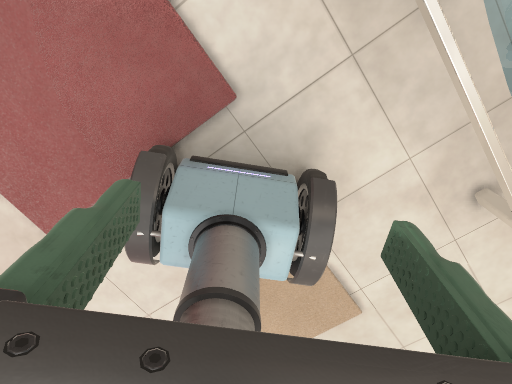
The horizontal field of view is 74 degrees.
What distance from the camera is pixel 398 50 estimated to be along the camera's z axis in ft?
3.329

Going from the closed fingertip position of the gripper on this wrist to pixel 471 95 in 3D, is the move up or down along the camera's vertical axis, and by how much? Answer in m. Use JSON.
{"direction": "up", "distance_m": 0.238}

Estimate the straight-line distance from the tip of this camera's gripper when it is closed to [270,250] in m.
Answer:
0.728

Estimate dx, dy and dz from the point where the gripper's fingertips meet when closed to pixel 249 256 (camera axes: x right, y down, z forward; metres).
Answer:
(-0.019, 0.128, 0.588)

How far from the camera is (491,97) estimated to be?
107.1cm

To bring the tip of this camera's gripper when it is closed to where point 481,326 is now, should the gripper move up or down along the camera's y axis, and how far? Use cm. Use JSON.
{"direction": "down", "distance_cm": 2.5}

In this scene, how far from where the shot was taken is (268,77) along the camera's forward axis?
1.046m

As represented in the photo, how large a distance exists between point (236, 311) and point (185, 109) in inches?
27.00

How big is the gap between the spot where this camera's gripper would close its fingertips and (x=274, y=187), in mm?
788

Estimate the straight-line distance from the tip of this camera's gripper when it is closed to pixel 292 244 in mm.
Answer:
723

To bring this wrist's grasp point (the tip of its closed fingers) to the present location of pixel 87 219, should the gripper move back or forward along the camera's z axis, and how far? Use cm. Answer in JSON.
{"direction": "back", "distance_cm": 4.3}

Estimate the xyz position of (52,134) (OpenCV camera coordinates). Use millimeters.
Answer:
(-652, -184, 1092)

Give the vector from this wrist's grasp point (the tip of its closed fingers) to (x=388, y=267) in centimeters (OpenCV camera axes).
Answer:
(5.4, 2.1, -0.2)

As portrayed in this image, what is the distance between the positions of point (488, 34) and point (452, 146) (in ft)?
1.116

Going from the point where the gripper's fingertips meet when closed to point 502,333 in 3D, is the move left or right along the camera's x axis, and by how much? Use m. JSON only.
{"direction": "right", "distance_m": 0.063}

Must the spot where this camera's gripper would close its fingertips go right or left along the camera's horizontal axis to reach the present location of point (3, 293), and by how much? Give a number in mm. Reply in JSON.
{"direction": "left", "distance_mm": 59}

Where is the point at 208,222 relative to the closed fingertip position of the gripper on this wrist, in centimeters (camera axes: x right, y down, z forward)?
(-12.0, 6.1, 67.3)

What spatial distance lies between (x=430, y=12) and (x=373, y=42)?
287mm

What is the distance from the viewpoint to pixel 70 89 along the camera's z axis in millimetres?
1034

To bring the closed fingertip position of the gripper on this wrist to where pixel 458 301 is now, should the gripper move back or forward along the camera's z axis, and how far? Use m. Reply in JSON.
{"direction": "back", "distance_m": 0.048}
